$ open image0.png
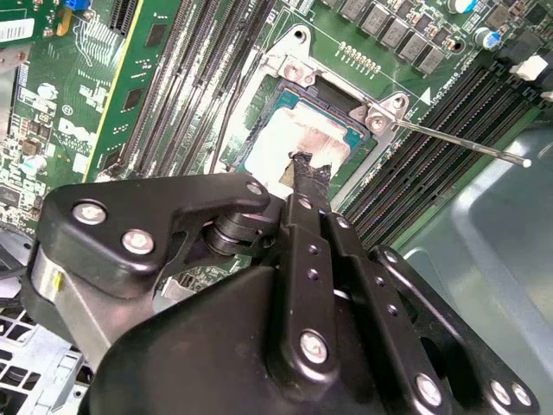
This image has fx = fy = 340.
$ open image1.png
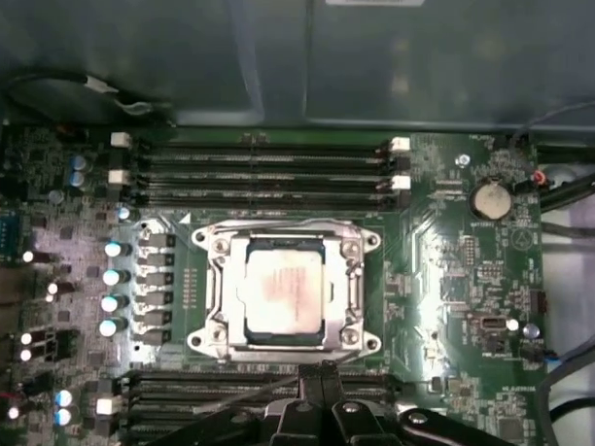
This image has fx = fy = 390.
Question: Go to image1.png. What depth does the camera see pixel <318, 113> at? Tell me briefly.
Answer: Along the camera's viewing axis, pixel <318, 113> is 0.205 meters out.

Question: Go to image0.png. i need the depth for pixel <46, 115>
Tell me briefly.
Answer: The range from the camera to pixel <46, 115> is 0.172 meters.

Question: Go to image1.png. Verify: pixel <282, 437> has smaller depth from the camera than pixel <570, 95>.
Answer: Yes.

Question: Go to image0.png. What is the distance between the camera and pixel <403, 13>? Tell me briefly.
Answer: Pixel <403, 13> has a depth from the camera of 0.140 meters.

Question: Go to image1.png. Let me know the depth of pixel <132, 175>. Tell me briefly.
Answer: From where the picture was taken, pixel <132, 175> is about 0.204 meters away.

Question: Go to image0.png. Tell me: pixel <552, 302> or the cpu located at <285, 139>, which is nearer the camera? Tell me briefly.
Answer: Of pixel <552, 302> and the cpu located at <285, 139>, the shallower in depth is pixel <552, 302>.

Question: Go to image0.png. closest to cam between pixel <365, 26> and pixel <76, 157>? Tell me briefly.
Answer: Of the two, pixel <365, 26> and pixel <76, 157>, the one nearest the camera is pixel <365, 26>.

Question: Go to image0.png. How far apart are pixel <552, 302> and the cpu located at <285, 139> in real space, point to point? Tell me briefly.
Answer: The 3D distance between pixel <552, 302> and the cpu located at <285, 139> comes to 0.127 meters.

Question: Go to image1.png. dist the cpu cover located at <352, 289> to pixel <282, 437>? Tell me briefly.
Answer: Straight-line distance, the cpu cover located at <352, 289> to pixel <282, 437>: 0.120 meters.

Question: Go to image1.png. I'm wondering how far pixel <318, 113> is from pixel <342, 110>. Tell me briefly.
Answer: The estimated distance from pixel <318, 113> to pixel <342, 110> is 0.013 meters.

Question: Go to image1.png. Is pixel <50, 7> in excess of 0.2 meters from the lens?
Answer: No.

